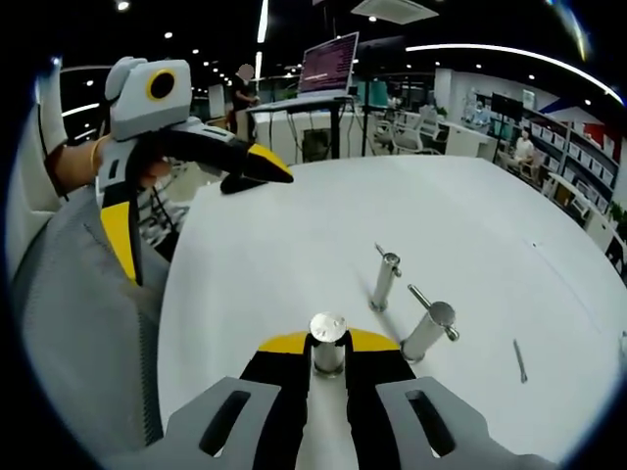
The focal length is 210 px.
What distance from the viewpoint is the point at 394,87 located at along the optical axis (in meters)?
4.18

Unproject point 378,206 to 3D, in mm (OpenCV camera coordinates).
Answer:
(92, -55, 334)

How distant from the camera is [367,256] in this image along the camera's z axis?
0.24 m

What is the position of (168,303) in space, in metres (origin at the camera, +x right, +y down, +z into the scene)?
(-0.177, 0.072, 0.180)

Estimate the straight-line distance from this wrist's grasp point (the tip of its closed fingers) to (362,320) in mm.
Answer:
59

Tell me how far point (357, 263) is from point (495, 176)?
70.6 cm

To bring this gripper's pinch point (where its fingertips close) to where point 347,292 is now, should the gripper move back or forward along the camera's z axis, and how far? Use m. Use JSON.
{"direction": "forward", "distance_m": 0.075}

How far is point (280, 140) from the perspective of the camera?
179.9cm

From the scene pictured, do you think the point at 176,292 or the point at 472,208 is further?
the point at 472,208

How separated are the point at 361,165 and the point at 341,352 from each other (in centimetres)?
46.7

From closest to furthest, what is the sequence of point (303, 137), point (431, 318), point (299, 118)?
point (431, 318), point (299, 118), point (303, 137)

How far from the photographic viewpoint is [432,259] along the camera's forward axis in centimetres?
23.2

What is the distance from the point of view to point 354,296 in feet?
0.65

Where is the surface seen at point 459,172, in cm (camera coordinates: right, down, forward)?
(41.6, -20.3, 51.1)

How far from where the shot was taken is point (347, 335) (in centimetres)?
10.6

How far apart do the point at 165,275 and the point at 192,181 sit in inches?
122.12

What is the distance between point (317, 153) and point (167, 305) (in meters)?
2.28

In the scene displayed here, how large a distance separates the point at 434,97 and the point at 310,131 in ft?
16.28

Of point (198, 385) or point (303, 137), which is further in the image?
point (303, 137)

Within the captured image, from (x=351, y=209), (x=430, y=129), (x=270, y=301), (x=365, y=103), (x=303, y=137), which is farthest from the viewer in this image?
(x=430, y=129)

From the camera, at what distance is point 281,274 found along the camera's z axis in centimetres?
22.0

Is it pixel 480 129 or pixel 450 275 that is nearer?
pixel 450 275

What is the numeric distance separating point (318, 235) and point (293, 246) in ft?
0.12

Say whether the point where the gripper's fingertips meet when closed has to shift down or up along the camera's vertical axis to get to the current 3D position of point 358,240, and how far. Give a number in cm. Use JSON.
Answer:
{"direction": "up", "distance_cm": 6.1}

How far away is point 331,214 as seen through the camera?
31.3 centimetres

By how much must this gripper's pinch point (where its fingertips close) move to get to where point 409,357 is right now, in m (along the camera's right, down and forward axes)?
(0.064, 0.032, 0.009)

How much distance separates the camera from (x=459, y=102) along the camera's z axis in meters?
3.73
